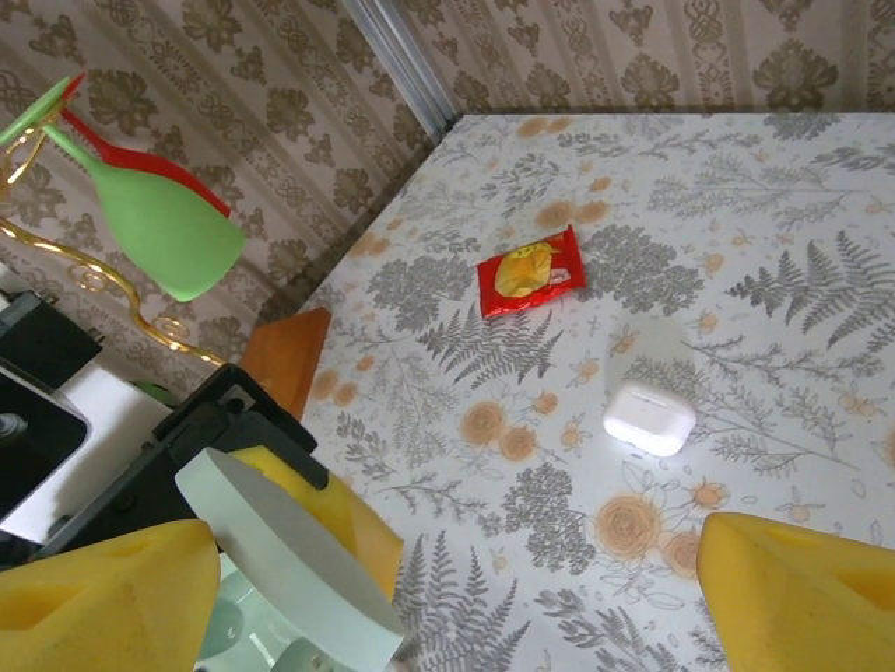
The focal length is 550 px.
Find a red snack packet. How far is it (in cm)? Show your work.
Pixel: (523, 279)
Endpoints: (482, 295), (579, 255)
Apparent span = √((579 − 482)² + (295 − 255)²) = 105 px
Physical span ≈ 9.9 cm
Depth = focal length × physical span ÷ apparent span = 550 × 9.9 ÷ 105 = 51.9 cm
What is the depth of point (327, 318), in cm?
66.9
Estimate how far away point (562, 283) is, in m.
0.485
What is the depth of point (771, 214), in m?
0.435
